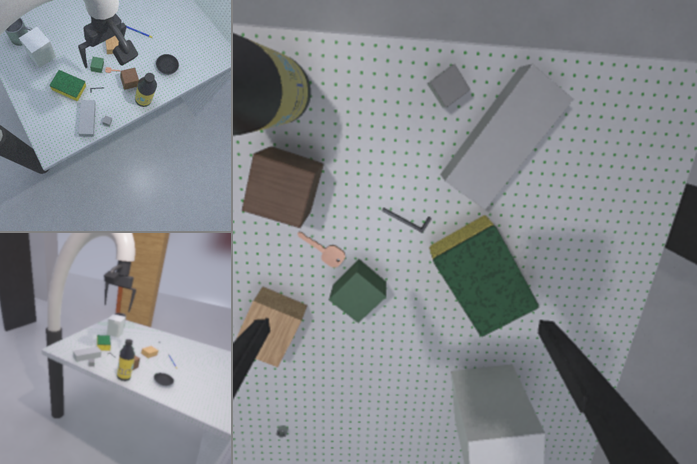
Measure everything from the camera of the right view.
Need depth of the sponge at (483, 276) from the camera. about 373 millimetres
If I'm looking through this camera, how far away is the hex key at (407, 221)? about 373 millimetres
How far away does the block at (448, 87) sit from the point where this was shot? about 317 millimetres
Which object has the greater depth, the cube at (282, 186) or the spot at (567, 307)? the spot at (567, 307)
